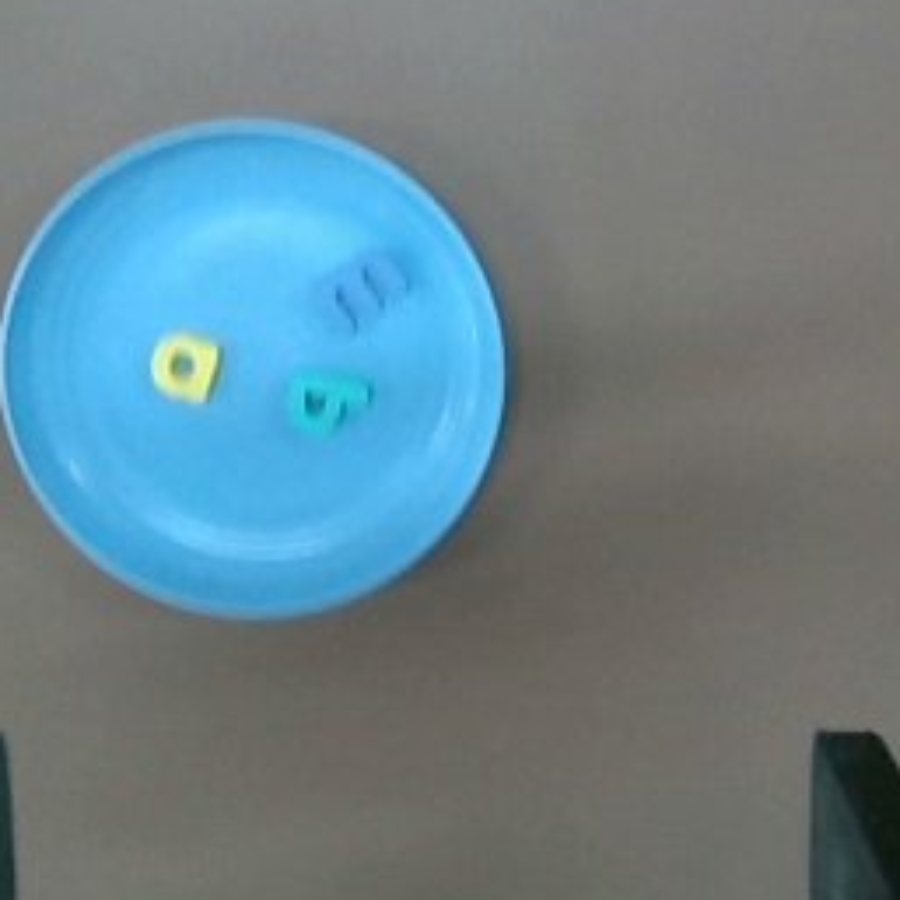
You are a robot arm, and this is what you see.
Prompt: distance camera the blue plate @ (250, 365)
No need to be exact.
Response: 55 cm

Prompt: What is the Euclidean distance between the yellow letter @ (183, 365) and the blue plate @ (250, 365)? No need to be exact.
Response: 3 cm

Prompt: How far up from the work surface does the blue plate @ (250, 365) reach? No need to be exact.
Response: 2 cm

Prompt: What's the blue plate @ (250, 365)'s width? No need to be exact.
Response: 20 cm

